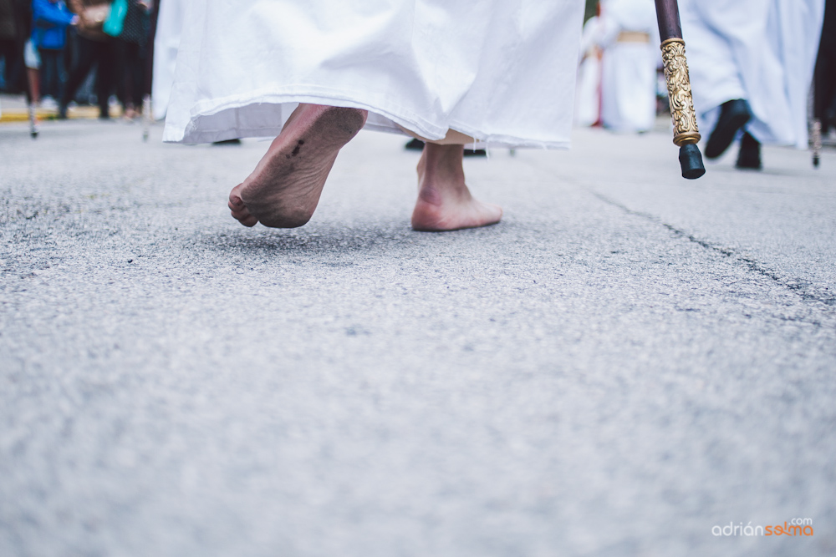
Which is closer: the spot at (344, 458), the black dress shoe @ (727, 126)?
the spot at (344, 458)
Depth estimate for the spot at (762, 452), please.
~137 cm
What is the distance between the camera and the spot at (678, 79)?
~196 cm
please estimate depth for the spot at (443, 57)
~190 cm
